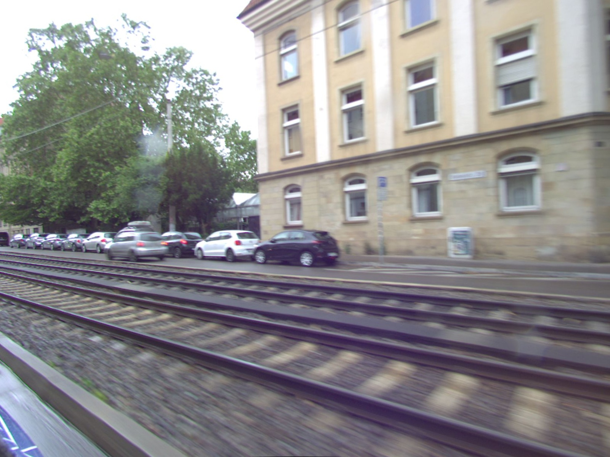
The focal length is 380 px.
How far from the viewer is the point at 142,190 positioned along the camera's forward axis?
2759 centimetres

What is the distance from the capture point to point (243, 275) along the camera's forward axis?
44.4 ft

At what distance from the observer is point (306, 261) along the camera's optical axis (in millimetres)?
14694

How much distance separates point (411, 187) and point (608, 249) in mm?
7111

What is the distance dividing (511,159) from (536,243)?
3.18 m

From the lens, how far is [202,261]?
62.1ft

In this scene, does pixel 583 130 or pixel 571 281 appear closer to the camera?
pixel 571 281

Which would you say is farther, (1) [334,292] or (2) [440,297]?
(1) [334,292]

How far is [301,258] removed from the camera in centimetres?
1482

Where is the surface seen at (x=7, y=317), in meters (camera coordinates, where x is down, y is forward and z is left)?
(1.72, 7.53, 5.96)

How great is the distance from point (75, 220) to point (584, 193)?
154ft

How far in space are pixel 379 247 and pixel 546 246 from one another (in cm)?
650

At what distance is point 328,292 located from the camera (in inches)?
349

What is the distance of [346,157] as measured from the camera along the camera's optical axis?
18.8 m

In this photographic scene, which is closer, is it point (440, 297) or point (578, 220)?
point (440, 297)

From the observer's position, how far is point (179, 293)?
961 cm

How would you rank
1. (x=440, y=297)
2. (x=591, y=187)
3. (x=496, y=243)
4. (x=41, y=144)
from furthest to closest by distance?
1. (x=41, y=144)
2. (x=496, y=243)
3. (x=591, y=187)
4. (x=440, y=297)

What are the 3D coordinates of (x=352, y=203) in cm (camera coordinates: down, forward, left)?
(-125, 1948, -244)

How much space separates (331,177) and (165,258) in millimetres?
8901

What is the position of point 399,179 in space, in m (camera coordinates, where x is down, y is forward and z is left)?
(-2.08, 16.90, -4.19)

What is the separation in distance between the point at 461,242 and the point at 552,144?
4424 mm

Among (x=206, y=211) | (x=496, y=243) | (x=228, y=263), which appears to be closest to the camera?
(x=496, y=243)

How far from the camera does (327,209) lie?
19.5 meters
